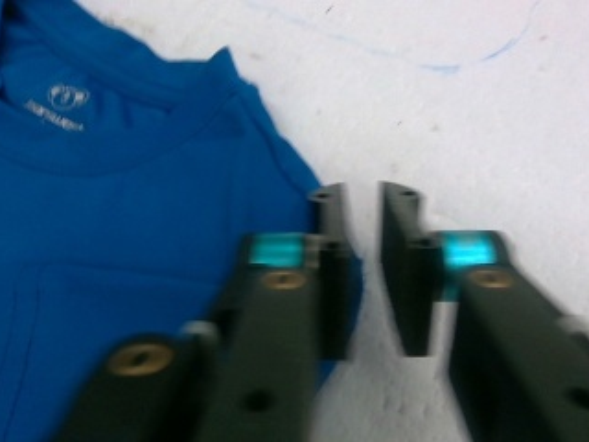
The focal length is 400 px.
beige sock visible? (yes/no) no
From the camera, how far is the shirt at pixel 70,185? Use centimetres. 14.0
Depth to the surface at 553,255, please. Use centimetres. 11.1
